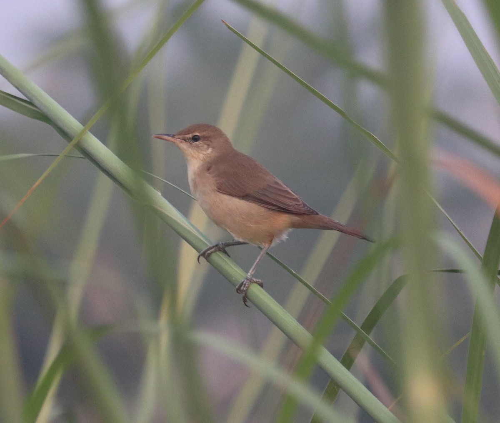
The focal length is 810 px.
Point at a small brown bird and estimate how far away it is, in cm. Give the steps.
Pixel: (243, 195)
Opposite edges: (158, 134), (371, 240)
Size in the image = √((371 − 158)² + (240 − 134)²) = 238 px
True size ≈ 16.5 cm
Depth = focal length × true size ÷ size in the image = 810 × 16.5 ÷ 238 = 56.2 cm
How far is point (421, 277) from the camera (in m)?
0.260
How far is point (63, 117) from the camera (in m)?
0.372
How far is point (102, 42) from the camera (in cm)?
26.3
